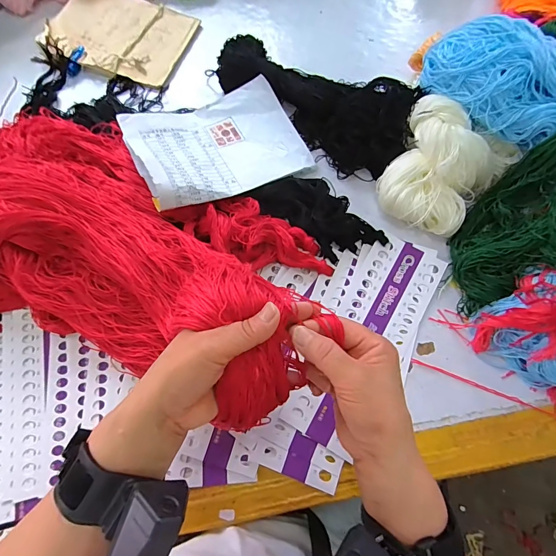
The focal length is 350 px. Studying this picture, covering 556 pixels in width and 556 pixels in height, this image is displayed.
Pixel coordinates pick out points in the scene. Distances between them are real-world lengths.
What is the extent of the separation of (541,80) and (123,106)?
0.510m

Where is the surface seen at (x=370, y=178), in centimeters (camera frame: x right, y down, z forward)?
(12.0, -12.9, 45.4)

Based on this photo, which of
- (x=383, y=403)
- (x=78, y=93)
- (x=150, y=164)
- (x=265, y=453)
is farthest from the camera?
(x=78, y=93)

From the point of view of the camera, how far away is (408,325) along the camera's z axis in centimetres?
38.5

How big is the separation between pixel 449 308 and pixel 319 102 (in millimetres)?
303

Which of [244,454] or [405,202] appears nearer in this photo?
[244,454]

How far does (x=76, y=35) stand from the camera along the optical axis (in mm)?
532

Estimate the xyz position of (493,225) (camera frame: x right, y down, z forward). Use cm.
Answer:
(24.7, -6.0, 39.9)

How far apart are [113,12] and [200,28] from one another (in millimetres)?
139

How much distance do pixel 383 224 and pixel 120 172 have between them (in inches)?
13.10

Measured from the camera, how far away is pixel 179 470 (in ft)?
1.135

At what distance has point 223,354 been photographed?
0.223 m

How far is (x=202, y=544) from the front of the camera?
1.052 ft

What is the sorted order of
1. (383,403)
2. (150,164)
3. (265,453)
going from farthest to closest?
(150,164) > (265,453) > (383,403)

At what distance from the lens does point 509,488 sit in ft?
3.036

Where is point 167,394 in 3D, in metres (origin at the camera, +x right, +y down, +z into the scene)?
(-0.068, 0.072, 0.215)

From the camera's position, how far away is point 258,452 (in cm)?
34.7

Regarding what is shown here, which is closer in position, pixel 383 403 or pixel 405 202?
pixel 383 403

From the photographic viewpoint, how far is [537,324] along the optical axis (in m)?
0.336

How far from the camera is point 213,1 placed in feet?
1.885

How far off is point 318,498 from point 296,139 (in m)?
0.415

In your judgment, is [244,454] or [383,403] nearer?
[383,403]

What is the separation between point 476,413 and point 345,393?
0.699 ft
